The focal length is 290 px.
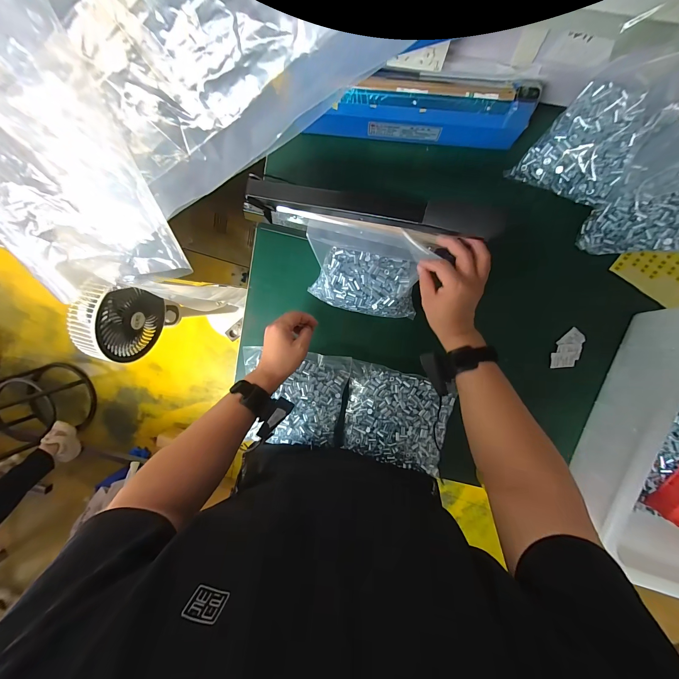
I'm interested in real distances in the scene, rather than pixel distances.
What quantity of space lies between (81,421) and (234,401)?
61.88 inches

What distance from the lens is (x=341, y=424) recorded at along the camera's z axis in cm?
62.1

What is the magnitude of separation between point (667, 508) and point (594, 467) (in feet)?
0.629

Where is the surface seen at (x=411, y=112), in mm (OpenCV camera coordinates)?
(121, -381, 483)

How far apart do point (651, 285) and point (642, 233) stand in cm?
15.1

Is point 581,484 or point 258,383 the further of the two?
point 581,484

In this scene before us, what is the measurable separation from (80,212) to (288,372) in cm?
37.5

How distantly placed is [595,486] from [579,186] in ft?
1.688

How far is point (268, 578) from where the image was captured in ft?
1.132

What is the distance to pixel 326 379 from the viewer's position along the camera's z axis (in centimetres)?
60.7

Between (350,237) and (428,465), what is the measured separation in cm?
48.0

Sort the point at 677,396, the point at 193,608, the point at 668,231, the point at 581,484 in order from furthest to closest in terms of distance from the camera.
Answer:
the point at 581,484, the point at 668,231, the point at 677,396, the point at 193,608

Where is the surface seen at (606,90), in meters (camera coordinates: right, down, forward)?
(0.406, -0.378, 0.438)

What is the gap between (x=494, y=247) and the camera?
59.7cm

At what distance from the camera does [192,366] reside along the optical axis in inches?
54.98

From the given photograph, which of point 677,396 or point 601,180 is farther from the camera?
point 601,180

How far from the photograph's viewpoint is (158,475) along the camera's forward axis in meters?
0.370

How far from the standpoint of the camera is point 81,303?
64.6 centimetres

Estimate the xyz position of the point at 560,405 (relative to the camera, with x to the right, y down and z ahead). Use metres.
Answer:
(0.457, 0.137, 0.595)

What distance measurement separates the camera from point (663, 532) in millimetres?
573

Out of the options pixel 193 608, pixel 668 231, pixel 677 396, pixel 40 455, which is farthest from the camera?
pixel 40 455

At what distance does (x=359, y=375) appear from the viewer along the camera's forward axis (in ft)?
1.986

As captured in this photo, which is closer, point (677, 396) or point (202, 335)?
point (677, 396)
